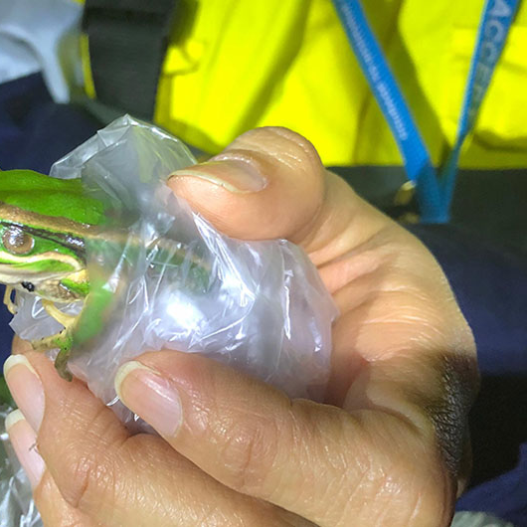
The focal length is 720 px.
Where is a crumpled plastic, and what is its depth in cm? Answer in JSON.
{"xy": [178, 286], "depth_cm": 15.1}
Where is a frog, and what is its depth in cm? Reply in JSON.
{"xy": [19, 242], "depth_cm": 14.4}
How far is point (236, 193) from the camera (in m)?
0.150
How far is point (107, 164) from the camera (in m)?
0.159
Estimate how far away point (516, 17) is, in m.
0.227
